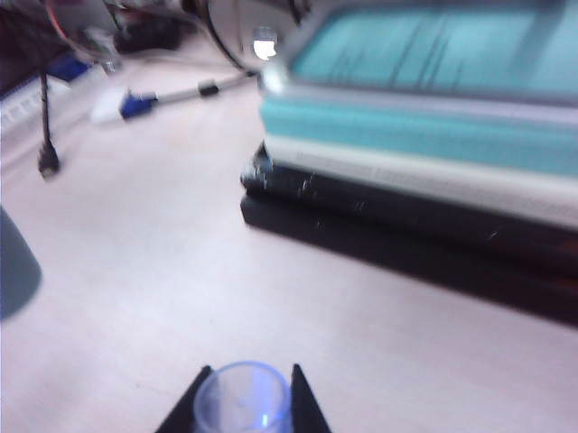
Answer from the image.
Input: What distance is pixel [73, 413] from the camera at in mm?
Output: 277mm
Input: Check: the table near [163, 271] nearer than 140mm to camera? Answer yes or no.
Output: No
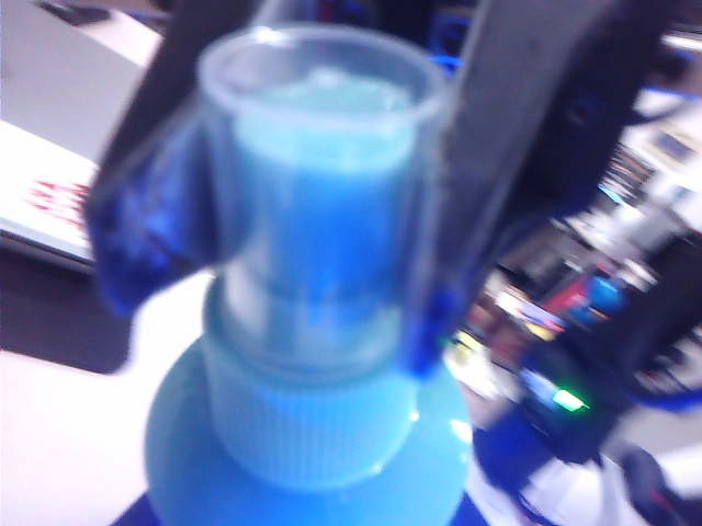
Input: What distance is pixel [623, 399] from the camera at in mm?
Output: 346mm
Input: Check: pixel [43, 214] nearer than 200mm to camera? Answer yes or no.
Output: No
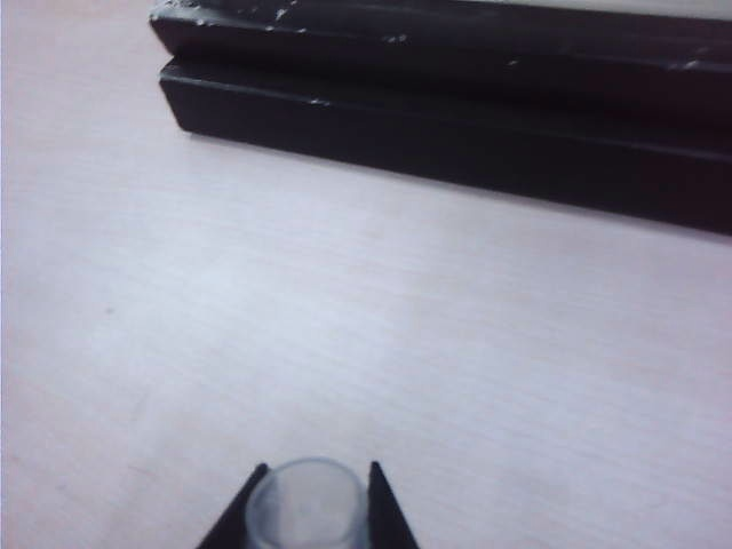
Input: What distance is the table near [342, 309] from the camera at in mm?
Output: 170mm
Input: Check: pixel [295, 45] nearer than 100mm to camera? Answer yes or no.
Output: No
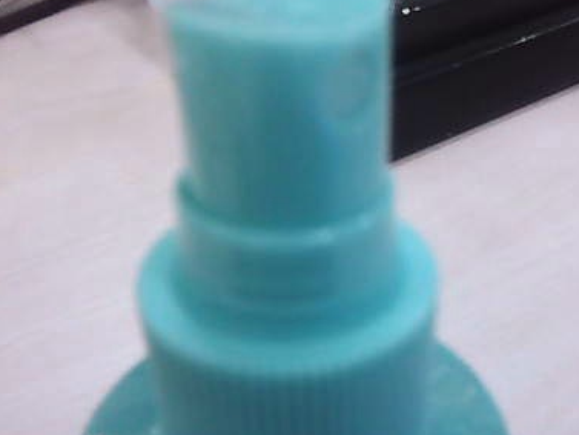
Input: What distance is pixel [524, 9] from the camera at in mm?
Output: 265mm
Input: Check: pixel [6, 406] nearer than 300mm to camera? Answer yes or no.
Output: Yes
